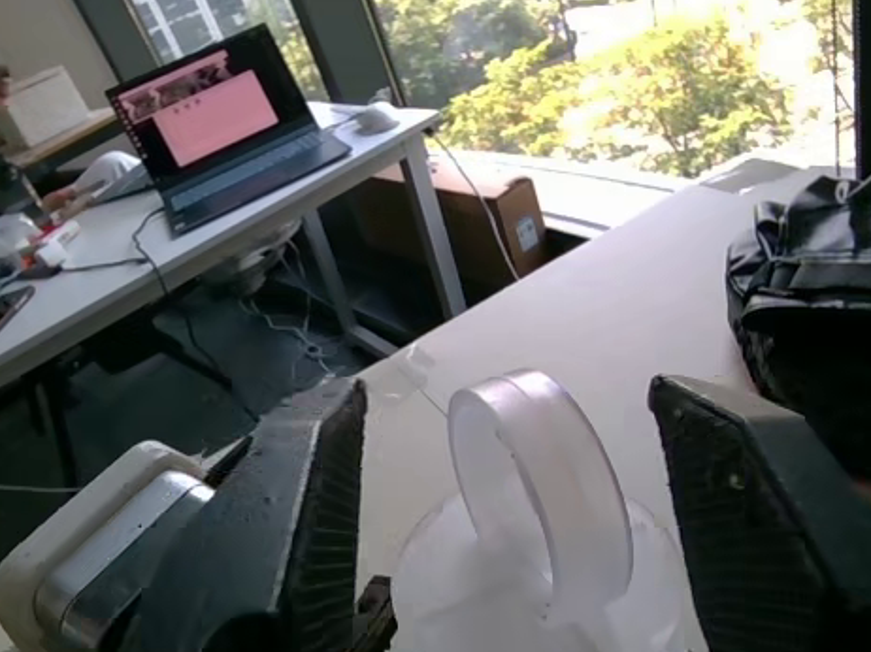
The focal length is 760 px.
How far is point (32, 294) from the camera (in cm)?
101.2
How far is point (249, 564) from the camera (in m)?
0.06
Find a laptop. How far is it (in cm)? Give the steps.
Location: (223, 130)
Edge pixels: (146, 163), (296, 89)
Size in pixels = √((296 − 146)² + (163 − 89)²) = 167 px
Real size ≈ 23.8 cm
Distance from the camera = focal length × real size / size in pixels = 760 × 23.8 / 167 = 108.3 cm
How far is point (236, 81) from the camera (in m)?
1.05
